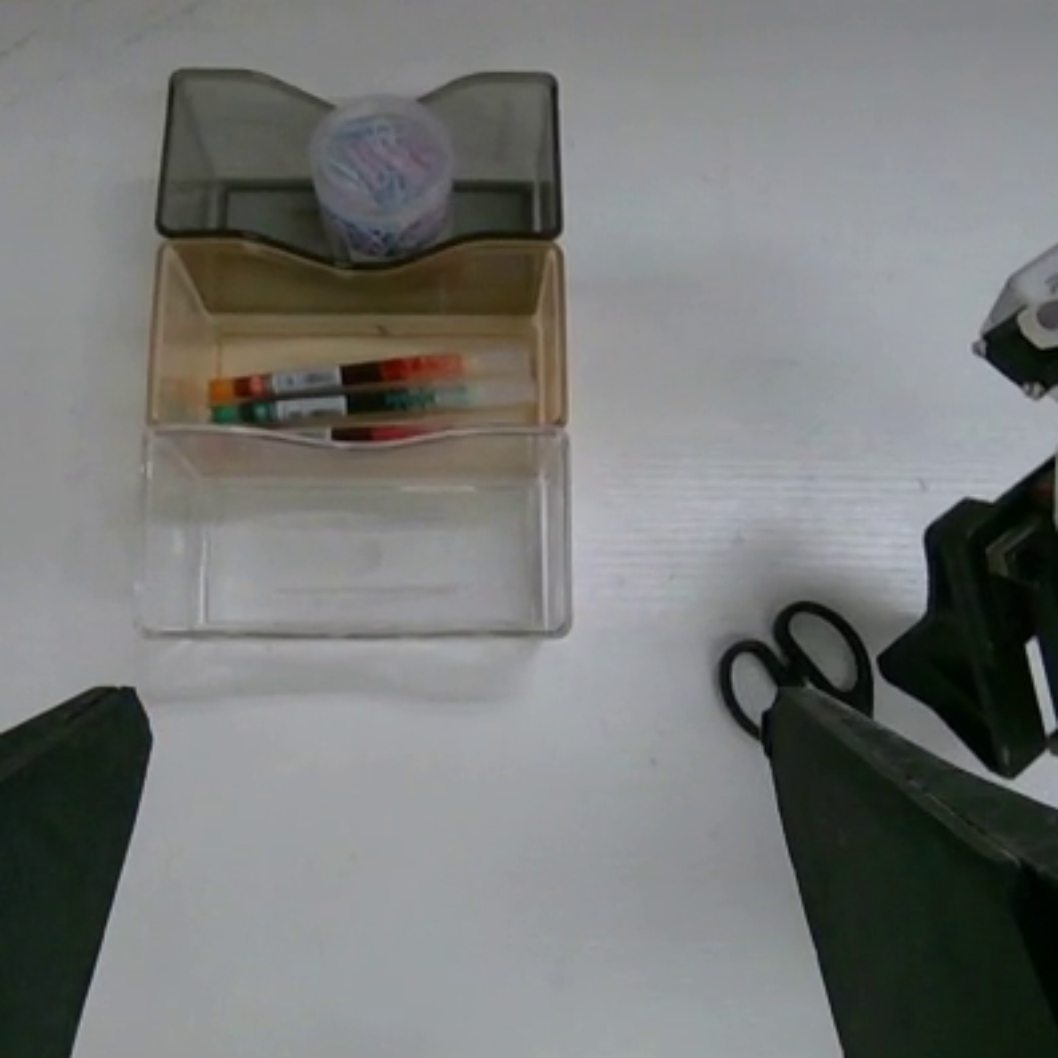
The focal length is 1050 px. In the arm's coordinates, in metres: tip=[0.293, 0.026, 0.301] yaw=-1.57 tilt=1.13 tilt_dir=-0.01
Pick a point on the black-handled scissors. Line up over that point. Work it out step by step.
Black-handled scissors: pixel (784, 661)
Going straight down, the gripper lands at: (470, 803)
Error right in the image: about 0.134 m
Error up in the image: about 0.059 m
Image right, in the arm's axes = (cos(yaw), sin(yaw)) = (cos(-1.57), sin(-1.57)) = (0.001, -1.000)
Image up, in the arm's axes = (-sin(yaw), cos(yaw)) = (1.000, 0.001)
Move = error right * image right + error up * image up = 0.134 * (0.001, -1.000) + 0.059 * (1.000, 0.001) = (0.059, -0.134) m
Target = tip + move = (0.293, 0.026) + (0.059, -0.134) = (0.352, -0.108) m
Length of the move = sqrt(0.059^2 + (-0.134)^2) = 0.146 m
Lined up already (within 0.02 m)? 0.146 >= 0.02, so no
